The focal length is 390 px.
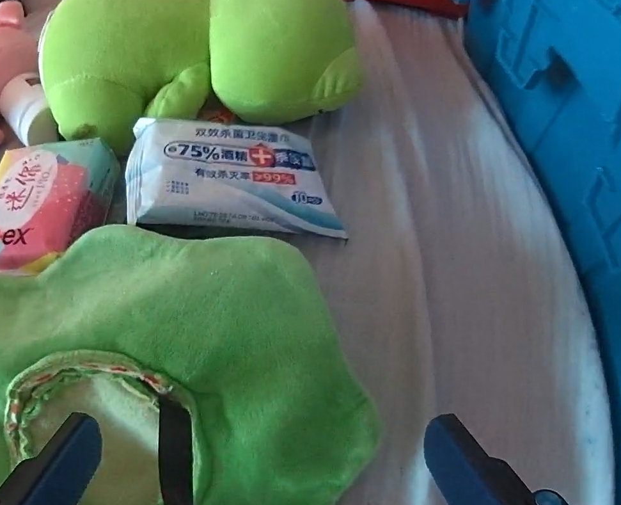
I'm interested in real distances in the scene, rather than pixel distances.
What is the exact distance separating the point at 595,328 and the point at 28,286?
0.302m

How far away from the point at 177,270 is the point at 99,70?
0.138m

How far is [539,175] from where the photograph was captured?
244mm

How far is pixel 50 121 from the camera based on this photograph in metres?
0.209

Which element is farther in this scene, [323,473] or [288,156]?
[288,156]

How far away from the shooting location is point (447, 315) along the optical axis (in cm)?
19.0

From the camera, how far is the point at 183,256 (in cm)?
13.7

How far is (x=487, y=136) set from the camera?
259mm

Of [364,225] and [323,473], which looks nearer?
[323,473]

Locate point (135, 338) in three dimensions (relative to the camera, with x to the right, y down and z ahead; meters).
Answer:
(-0.060, 0.029, 0.124)

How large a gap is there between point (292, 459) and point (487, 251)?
0.510 ft

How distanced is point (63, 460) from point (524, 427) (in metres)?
0.196

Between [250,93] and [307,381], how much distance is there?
151 mm

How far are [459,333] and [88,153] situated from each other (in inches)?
8.35

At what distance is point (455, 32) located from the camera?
0.357 m

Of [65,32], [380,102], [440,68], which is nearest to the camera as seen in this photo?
[65,32]

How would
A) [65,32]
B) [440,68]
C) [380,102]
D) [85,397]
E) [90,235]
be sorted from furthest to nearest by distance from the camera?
[440,68] → [380,102] → [65,32] → [90,235] → [85,397]

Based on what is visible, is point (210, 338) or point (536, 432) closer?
point (210, 338)

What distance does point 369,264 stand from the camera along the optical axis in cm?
20.1

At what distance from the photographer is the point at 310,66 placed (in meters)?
0.196

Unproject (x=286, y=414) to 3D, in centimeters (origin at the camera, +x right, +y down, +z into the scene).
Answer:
(-0.8, 5.6, 12.8)

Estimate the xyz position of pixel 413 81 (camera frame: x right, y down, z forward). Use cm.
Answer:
(8.5, -13.8, 29.0)

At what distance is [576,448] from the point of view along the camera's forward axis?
15.8cm
